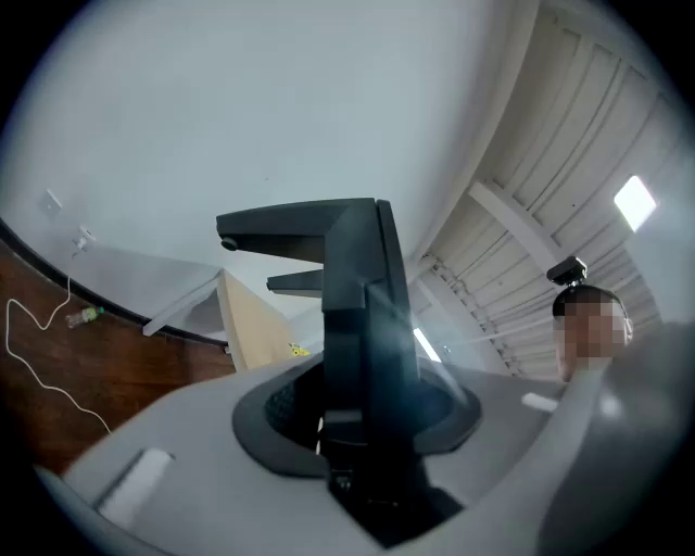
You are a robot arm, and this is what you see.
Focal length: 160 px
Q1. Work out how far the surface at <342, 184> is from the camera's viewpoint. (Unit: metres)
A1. 0.698 metres

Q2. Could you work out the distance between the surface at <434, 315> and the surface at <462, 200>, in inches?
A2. 59.7 inches

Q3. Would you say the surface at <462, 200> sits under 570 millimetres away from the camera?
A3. no

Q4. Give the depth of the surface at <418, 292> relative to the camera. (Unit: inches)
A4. 89.1 inches

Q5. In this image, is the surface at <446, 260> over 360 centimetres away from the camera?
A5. no

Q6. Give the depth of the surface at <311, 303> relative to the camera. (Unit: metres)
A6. 1.584 metres

